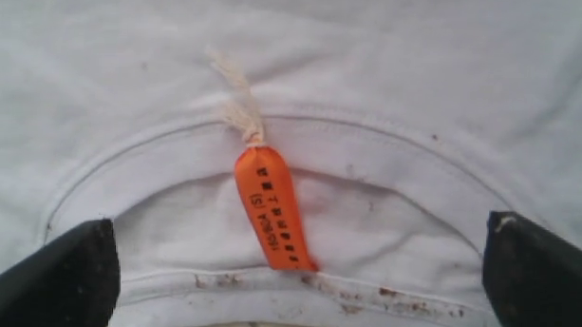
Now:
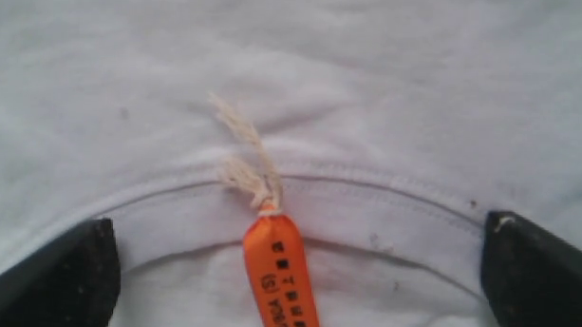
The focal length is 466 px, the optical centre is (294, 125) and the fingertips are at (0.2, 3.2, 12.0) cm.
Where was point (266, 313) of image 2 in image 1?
[257, 225]
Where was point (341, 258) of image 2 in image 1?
[323, 185]
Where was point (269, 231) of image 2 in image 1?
[254, 159]
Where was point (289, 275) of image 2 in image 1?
[273, 194]
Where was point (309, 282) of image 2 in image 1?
[295, 204]
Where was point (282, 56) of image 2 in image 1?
[269, 14]
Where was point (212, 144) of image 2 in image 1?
[215, 90]
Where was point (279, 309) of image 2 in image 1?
[267, 222]
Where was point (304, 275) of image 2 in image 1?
[289, 196]
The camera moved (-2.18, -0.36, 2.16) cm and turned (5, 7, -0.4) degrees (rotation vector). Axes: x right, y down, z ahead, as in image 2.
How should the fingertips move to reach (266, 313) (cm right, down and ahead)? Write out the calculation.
Same point in image 1: (257, 225)
Lens distortion: small
Without the rotation = (257, 225) rotated by (-5, -7, 0.4) degrees = (196, 270)
Disparity in x = 196 - 266 = -70 px
Pixels from centre = 196 - 294 = -98 px
Depth = (focal length × move right - pixels from centre × move ahead) / disparity = (466 × (-2.18) - (-98) × 2.16) / (-70) = (-1015.88 - (-211.68)) / (-70) = -804.2 / (-70) = 11.5 cm
Right of the camera = (x - centre x) × depth / focal length = (266 - 294) × 11.5 / 466 = -0.7 cm
Down from the camera = (y - centre y) × depth / focal length = (313 - 125) × 11.5 / 466 = 4.6 cm
Offset = (right, down, depth) - fingertips = (-0.7, 4.6, 11.5) - (0.2, 3.2, 12.0) = (-0.9, 1.4, -0.5) cm
Between the fingers? maybe
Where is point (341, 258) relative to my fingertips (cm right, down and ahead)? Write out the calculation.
Same point in image 1: (323, 185)
Lens distortion: small
Without the rotation = (323, 185) rotated by (-5, -7, 0.4) degrees = (265, 227)
Disparity in x = 265 - 341 = -76 px
Pixels from centre = 265 - 294 = -29 px
Depth = (focal length × move right - pixels from centre × move ahead) / disparity = (466 × (-2.18) - (-29) × 2.16) / (-76) = (-1015.88 - (-62.64)) / (-76) = -953.24 / (-76) = 12.5 cm
Right of the camera = (x - centre x) × depth / focal length = (341 - 294) × 12.5 / 466 = 1.3 cm
Down from the camera = (y - centre y) × depth / focal length = (258 - 125) × 12.5 / 466 = 3.6 cm
Offset = (right, down, depth) - fingertips = (1.3, 3.6, 12.5) - (0.2, 3.2, 12.0) = (1.1, 0.4, 0.5) cm
Between the fingers? yes
